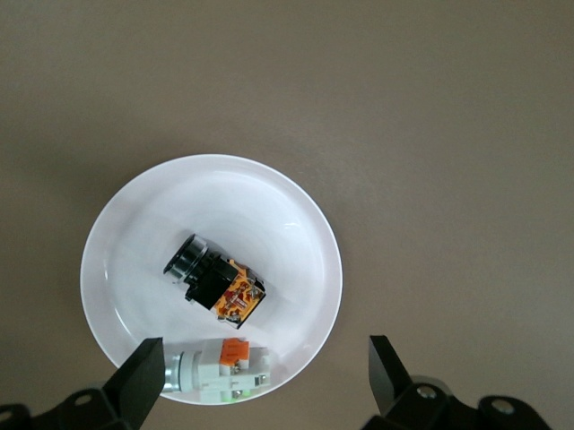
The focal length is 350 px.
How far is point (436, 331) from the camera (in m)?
0.29
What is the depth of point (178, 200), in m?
0.25
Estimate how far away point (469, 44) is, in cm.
26.4
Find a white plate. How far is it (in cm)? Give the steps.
Location: (228, 199)
Edge pixels: (87, 239), (339, 301)
Size in the image = sqrt((339 - 87)**2 + (301 - 239)**2) = 260 px
Physical size ~ 18.6 cm
Distance from the camera = focal length * physical size / size in the image = 350 * 18.6 / 260 = 25.0 cm
